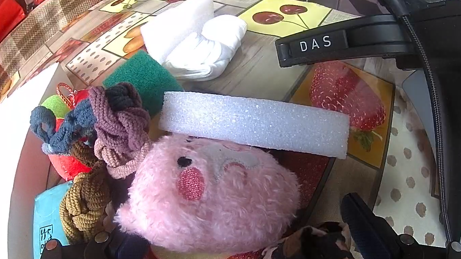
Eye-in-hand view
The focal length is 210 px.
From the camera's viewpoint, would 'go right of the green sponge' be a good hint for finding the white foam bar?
yes
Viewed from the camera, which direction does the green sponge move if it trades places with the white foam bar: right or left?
right
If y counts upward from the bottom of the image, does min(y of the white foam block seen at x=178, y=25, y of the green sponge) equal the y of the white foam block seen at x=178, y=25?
no
